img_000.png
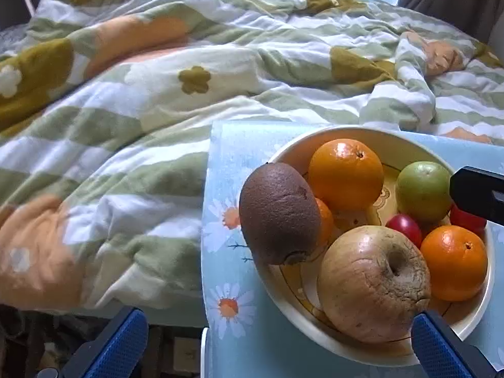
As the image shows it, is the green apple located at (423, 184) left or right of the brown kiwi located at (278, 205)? Right
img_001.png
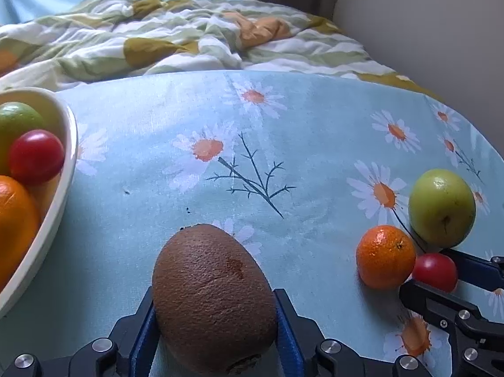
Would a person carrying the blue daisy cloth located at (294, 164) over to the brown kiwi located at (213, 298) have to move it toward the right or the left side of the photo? Left
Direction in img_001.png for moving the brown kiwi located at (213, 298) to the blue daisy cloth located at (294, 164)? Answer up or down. Up
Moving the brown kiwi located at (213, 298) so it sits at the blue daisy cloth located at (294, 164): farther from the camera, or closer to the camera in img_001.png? Farther
